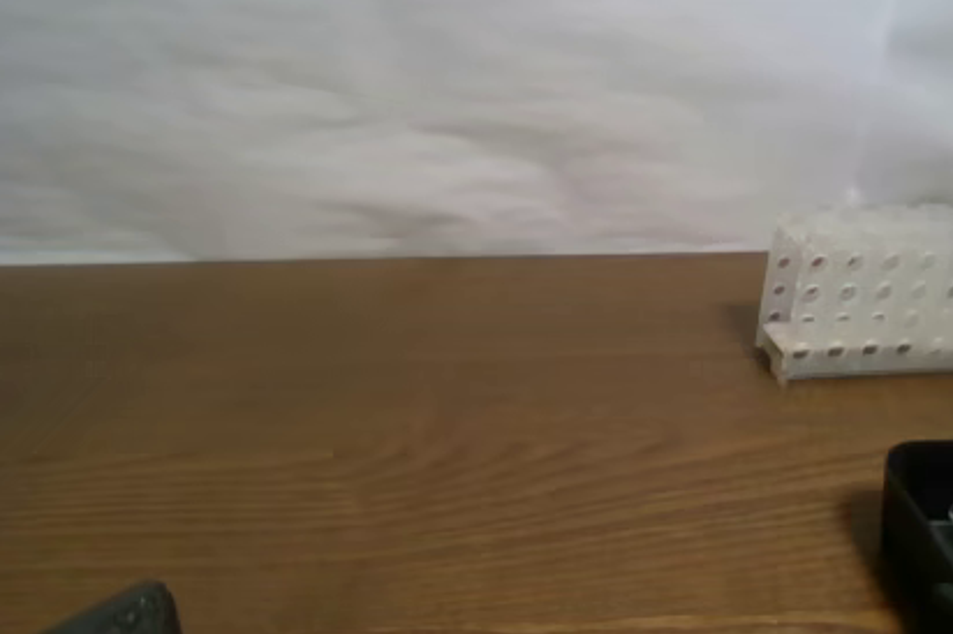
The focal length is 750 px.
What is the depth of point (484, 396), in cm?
45.4
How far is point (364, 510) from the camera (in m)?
0.368
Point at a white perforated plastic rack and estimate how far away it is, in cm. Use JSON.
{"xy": [912, 290], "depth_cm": 44.9}
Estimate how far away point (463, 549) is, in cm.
34.6
